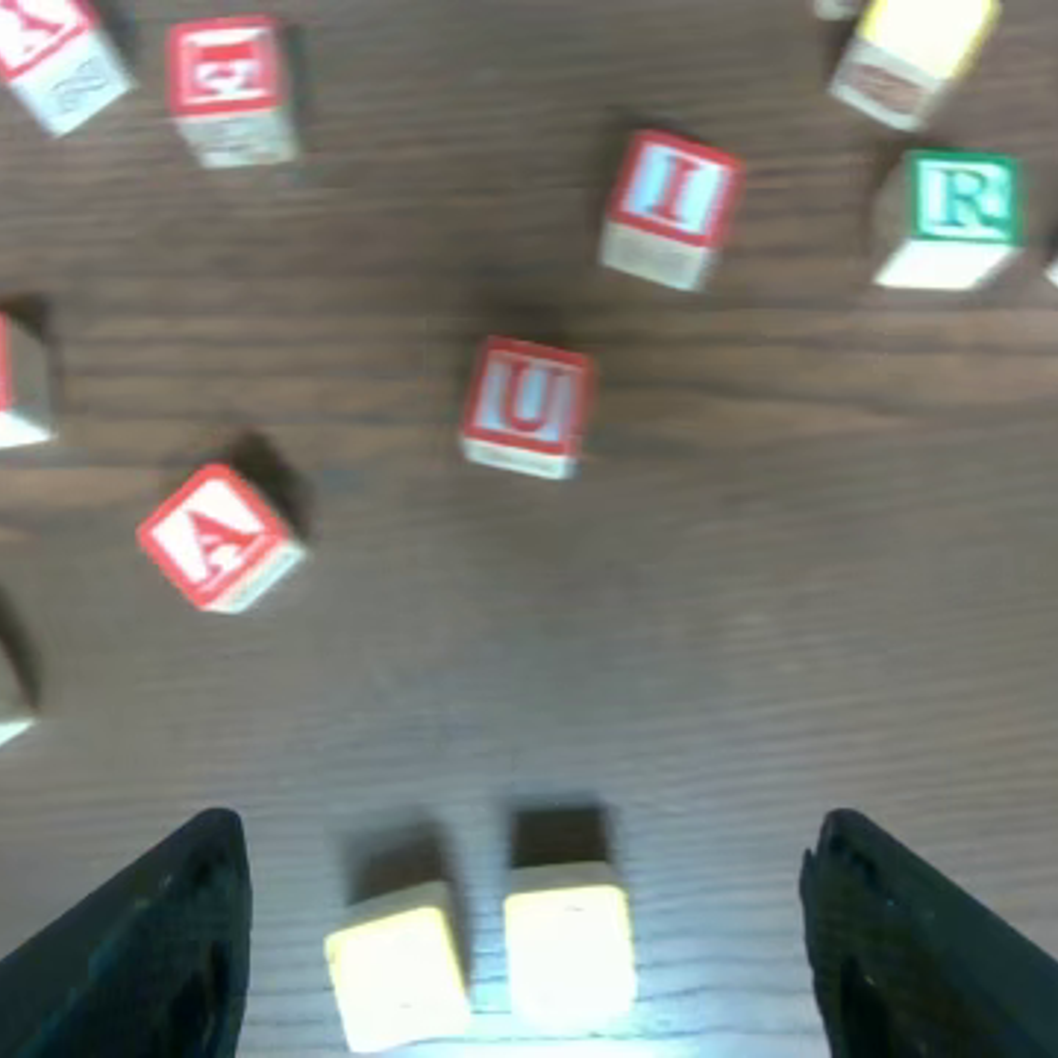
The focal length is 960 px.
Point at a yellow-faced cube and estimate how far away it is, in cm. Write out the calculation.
Pixel: (398, 974)
Edges: (334, 980), (455, 957)
Size in pixels = sqrt((455 - 334)^2 + (980 - 957)^2) = 123 px
Physical size ≈ 3.1 cm
Distance from the camera = focal length * physical size / size in pixels = 960 * 3.1 / 123 = 24.2 cm
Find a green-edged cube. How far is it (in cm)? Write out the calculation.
Pixel: (944, 224)
Edges: (947, 154), (947, 289)
Size in pixels = 289 - 154 = 135 px
Physical size ≈ 4.0 cm
Distance from the camera = focal length * physical size / size in pixels = 960 * 4.0 / 135 = 28.4 cm
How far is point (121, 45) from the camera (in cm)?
30.9
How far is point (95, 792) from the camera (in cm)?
27.7
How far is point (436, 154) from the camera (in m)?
0.303
